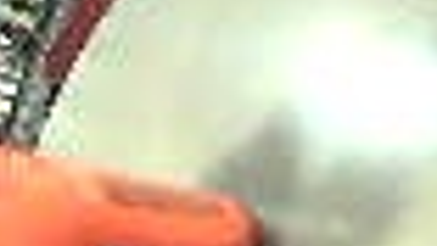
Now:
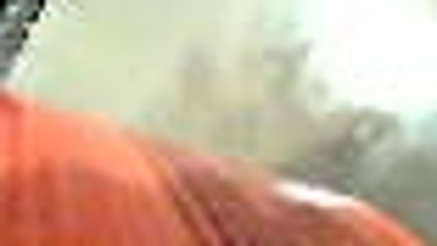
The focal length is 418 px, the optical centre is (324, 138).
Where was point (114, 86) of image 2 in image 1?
[101, 161]
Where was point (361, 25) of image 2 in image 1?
[209, 97]
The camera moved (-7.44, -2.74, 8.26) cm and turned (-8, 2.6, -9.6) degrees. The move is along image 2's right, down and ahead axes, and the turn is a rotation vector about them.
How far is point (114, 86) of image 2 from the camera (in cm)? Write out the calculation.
Match in image 1: (101, 161)
Lens distortion: too large to triangulate
Depth by eye ≈ 23.5 cm
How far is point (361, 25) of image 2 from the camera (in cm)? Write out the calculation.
Match in image 1: (209, 97)
Lens distortion: small
Corrected for the turn = (209, 97) rotated by (8, -2.6, 9.6) degrees = (199, 15)
Disparity in x = 199 − 361 = -162 px
Pixels from centre = 199 − 324 = -125 px
Depth = (focal length × move right − pixels from centre × move ahead) / disparity = (418 × (-7.44) − (-125) × 8.26) / (-162) = (-3109.92 − (-1032.5)) / (-162) = -2077.42 / (-162) = 12.8 cm
